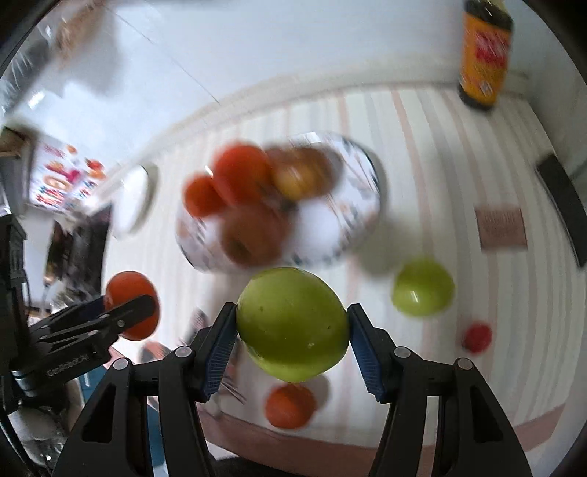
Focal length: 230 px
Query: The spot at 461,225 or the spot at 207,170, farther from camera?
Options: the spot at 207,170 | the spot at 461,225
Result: the spot at 207,170
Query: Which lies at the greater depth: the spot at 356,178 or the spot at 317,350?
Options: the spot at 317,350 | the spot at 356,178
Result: the spot at 356,178
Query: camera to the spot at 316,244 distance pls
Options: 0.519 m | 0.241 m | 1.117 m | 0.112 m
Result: 0.241 m
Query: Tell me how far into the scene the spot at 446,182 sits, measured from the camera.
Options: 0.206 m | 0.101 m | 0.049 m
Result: 0.206 m
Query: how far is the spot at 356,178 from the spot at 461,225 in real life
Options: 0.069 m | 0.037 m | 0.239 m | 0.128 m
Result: 0.128 m
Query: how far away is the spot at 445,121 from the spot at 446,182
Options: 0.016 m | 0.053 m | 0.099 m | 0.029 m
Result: 0.099 m
